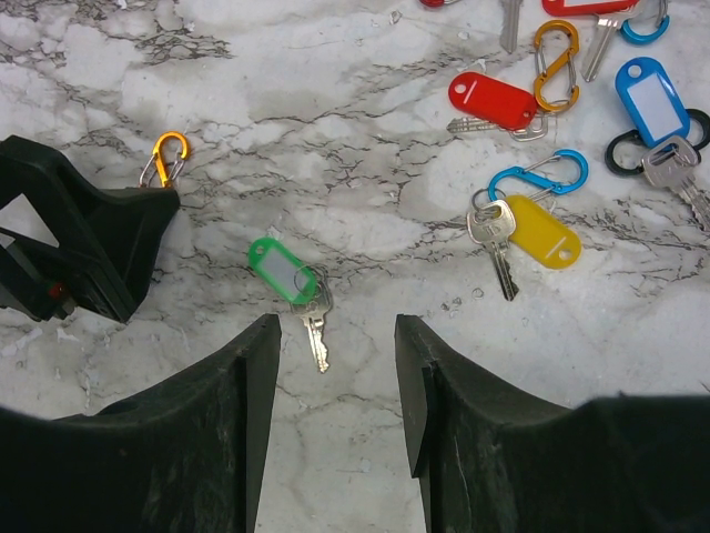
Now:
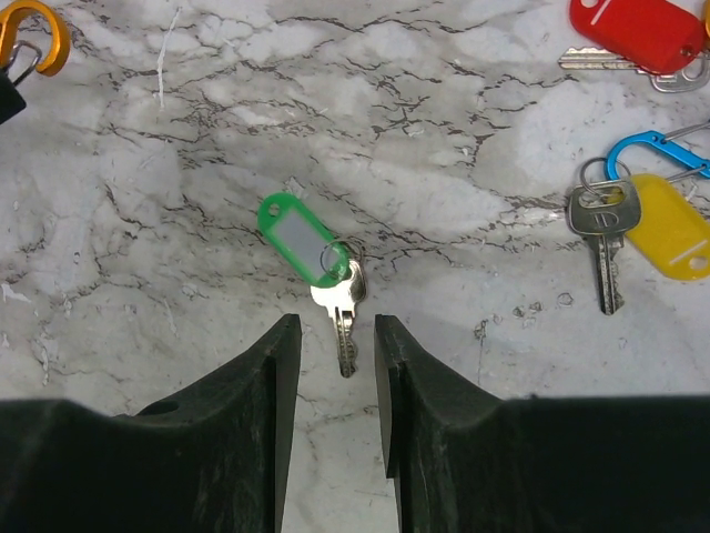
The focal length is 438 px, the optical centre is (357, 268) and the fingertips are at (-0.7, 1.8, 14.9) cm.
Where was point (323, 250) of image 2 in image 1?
[296, 274]
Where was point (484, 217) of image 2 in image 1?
[410, 239]
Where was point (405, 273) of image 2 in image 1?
[358, 286]
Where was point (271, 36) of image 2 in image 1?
[252, 131]
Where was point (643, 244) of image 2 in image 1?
[525, 246]
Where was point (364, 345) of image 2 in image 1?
[333, 346]
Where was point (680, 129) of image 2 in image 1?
[535, 163]
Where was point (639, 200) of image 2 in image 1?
[512, 213]
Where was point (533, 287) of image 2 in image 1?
[452, 286]
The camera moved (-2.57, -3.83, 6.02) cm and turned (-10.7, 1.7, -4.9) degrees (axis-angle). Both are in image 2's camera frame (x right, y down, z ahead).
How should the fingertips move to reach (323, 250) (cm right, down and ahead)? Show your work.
Same point in image 1: (296, 274)
Lens distortion: small
Corrected for the turn = (296, 274) rotated by (10.7, -1.7, 4.9) degrees = (285, 185)
Disparity in y = 185 - 250 = -65 px
Pixels from centre = 185 - 268 = -83 px
Depth = (focal length × move down - pixels from centre × move ahead) / disparity = (438 × (-3.83) - (-83) × 6.02) / (-65) = (-1677.54 - (-499.66)) / (-65) = -1177.88 / (-65) = 18.1 cm
Right of the camera = (x - centre x) × depth / focal length = (323 - 357) × 18.1 / 438 = -1.4 cm
Down from the camera = (y - centre y) × depth / focal length = (250 - 268) × 18.1 / 438 = -0.7 cm
From the fingertips = (right, down, depth) - fingertips = (-1.4, -0.7, 18.1) - (-0.7, 1.8, 14.9) = (-0.7, -2.5, 3.2) cm
Between the fingers? no
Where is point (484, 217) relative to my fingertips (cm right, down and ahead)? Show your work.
Same point in image 1: (410, 239)
Lens distortion: small
Corrected for the turn = (410, 239) rotated by (10.7, -1.7, 4.9) degrees = (404, 159)
Disparity in x = 404 - 484 = -80 px
Pixels from centre = 404 - 357 = 47 px
Depth = (focal length × move right - pixels from centre × move ahead) / disparity = (438 × (-2.57) - 47 × 6.02) / (-80) = (-1125.66 - 282.94) / (-80) = -1408.6 / (-80) = 17.6 cm
Right of the camera = (x - centre x) × depth / focal length = (484 - 357) × 17.6 / 438 = 5.1 cm
Down from the camera = (y - centre y) × depth / focal length = (217 - 268) × 17.6 / 438 = -2.0 cm
From the fingertips = (right, down, depth) - fingertips = (5.1, -2.0, 17.6) - (-0.7, 1.8, 14.9) = (5.8, -3.8, 2.7) cm
Between the fingers? no
